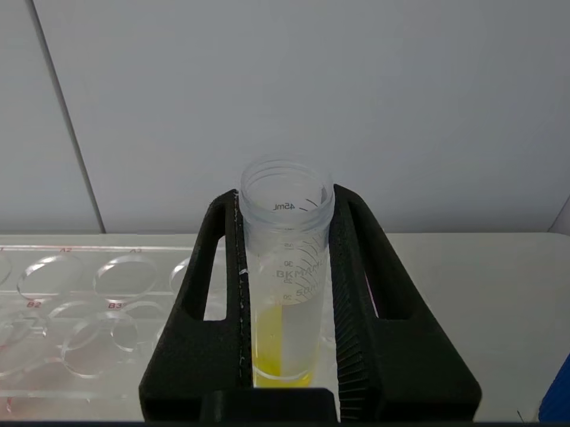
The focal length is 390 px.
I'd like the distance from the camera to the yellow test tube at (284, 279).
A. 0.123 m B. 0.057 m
A
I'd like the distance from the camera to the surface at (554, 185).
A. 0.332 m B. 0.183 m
A
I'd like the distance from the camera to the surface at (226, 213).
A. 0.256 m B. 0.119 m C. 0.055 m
B
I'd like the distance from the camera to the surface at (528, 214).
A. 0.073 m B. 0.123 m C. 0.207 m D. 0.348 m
D
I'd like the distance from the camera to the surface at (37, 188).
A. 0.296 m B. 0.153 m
A
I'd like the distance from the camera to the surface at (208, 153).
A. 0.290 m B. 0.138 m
A
